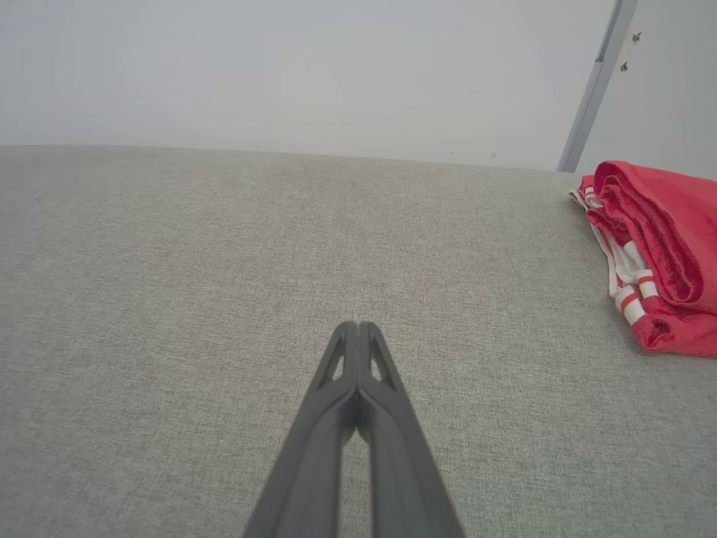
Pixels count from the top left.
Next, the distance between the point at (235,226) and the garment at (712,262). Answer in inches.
11.7 inches
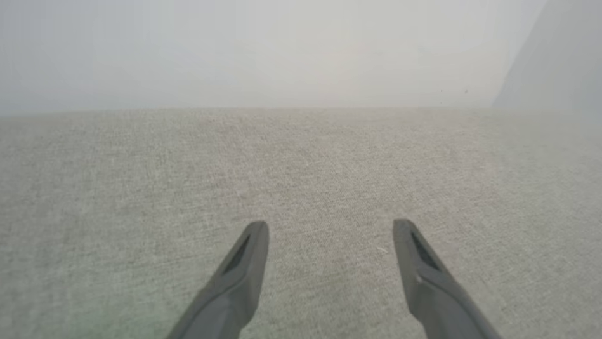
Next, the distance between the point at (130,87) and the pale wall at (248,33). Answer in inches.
5.7 inches
